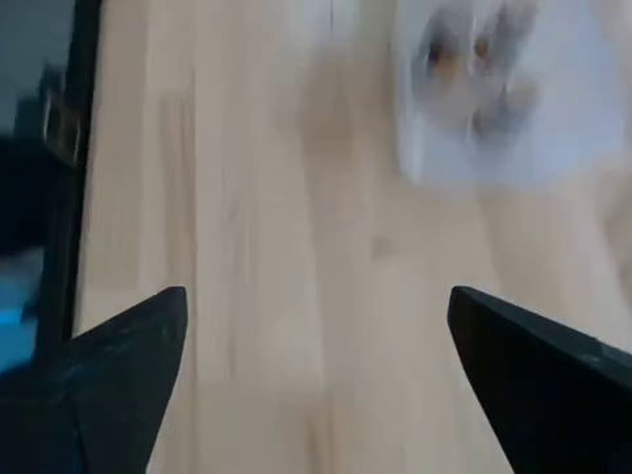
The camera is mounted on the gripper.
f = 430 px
**Question:** I'm checking: the spot at pixel x=7, y=149 further than 20 cm from the camera? (yes/no)
**Answer:** Yes.

**Question:** Can you tell how far the spot at pixel x=574, y=225 is from the camera (cm)?
**Answer:** The depth at the spot at pixel x=574, y=225 is 36.6 cm.

**Question:** Pick the nearer of the spot at pixel x=361, y=187 and the spot at pixel x=439, y=387.
**Answer:** The spot at pixel x=361, y=187 and the spot at pixel x=439, y=387 differ in depth, and the closer of them is the spot at pixel x=439, y=387.

**Question:** What depth does the camera see the spot at pixel x=399, y=428 at (cm)?
**Answer:** The spot at pixel x=399, y=428 has a depth from the camera of 30.3 cm.

**Question:** What's the camera depth reading for the spot at pixel x=113, y=117 (cm)?
**Answer:** The camera is separated from the spot at pixel x=113, y=117 by 37.8 cm.

**Question:** Depth of the spot at pixel x=340, y=42 from the viewer (cm)?
**Answer:** The z-distance from the camera to the spot at pixel x=340, y=42 is 42.0 cm.

**Question:** Based on this photo, what's the distance between the spot at pixel x=340, y=42 and the spot at pixel x=574, y=225 (cm)?
**Answer:** Taking depth into account, the spot at pixel x=340, y=42 and the spot at pixel x=574, y=225 are 26.6 cm apart.

